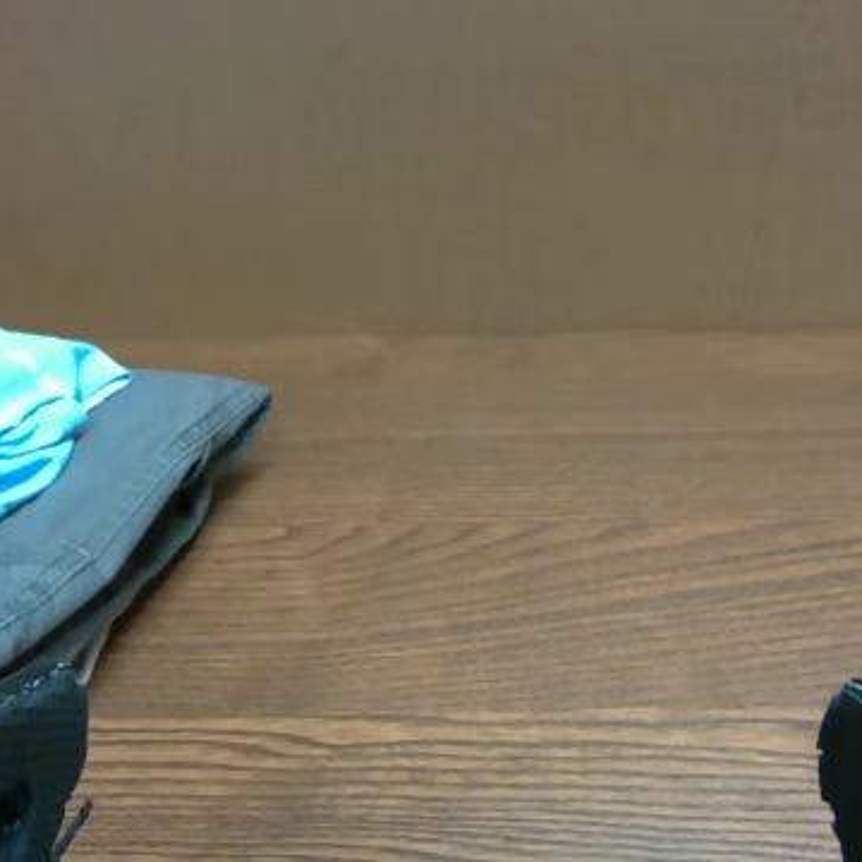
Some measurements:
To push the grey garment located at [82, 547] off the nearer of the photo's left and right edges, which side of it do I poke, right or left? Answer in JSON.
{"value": "right"}
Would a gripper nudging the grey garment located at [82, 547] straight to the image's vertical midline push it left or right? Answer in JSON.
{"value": "right"}
